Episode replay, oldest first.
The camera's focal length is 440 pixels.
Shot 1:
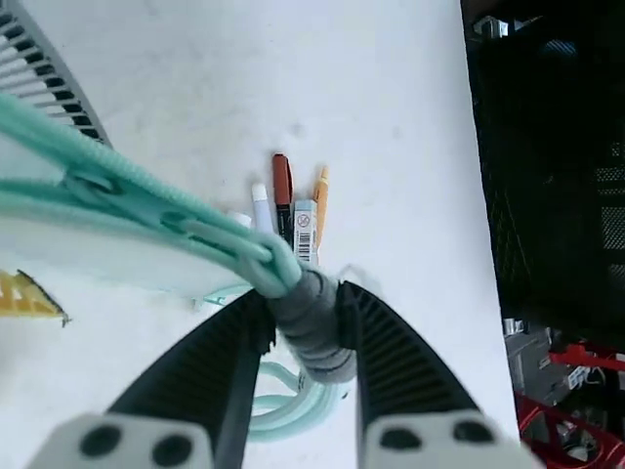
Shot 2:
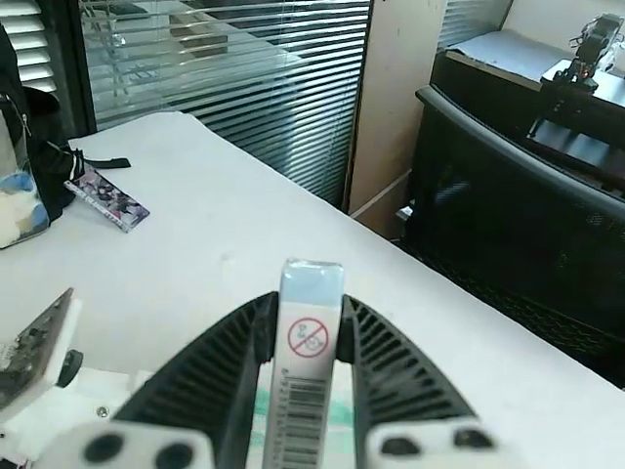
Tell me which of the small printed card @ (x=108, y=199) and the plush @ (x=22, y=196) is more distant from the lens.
small printed card
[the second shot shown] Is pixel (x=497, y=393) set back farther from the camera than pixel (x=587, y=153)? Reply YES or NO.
NO
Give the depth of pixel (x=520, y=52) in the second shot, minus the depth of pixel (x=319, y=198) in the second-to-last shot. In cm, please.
120.5
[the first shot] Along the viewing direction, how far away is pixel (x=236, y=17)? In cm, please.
34.7
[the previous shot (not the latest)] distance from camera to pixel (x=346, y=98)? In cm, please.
40.6
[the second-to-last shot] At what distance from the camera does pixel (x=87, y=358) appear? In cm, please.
28.3
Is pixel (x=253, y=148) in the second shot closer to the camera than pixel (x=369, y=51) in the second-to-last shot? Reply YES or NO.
NO
